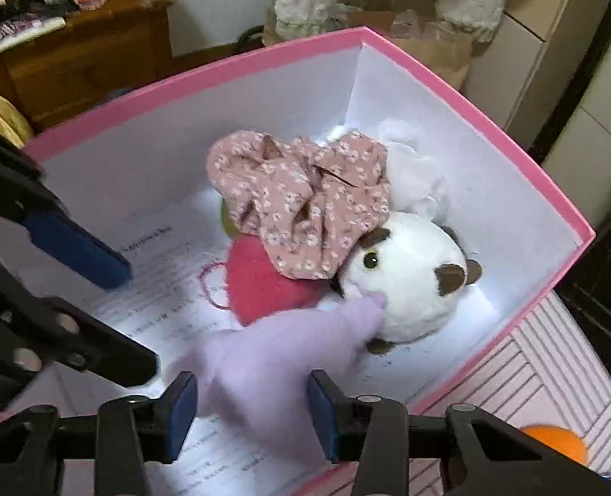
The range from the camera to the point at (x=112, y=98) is 35.5 inches.
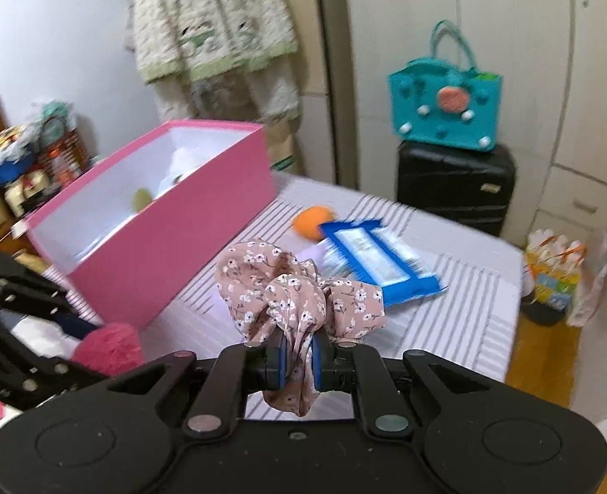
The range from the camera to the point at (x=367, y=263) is 11.5 inches.
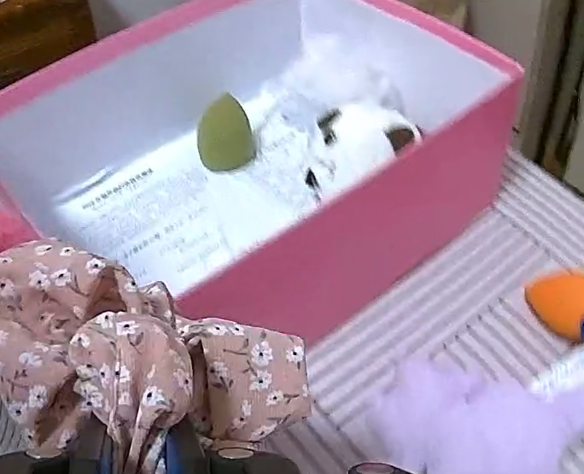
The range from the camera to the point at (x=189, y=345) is 5.9 inches.
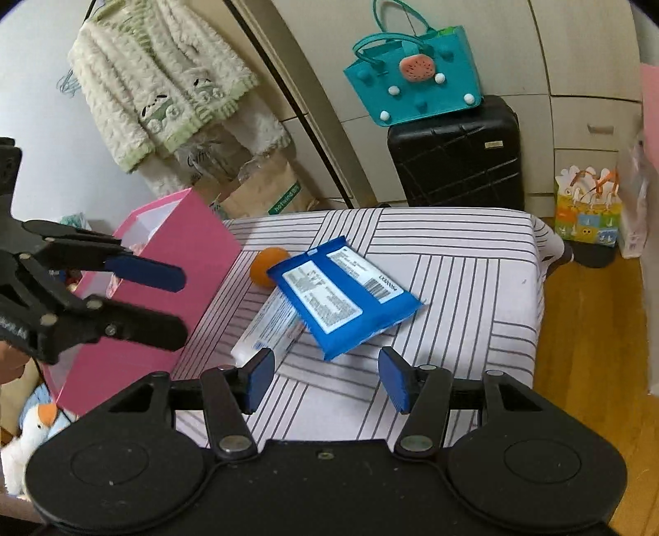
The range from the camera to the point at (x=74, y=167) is 39.9 inches.
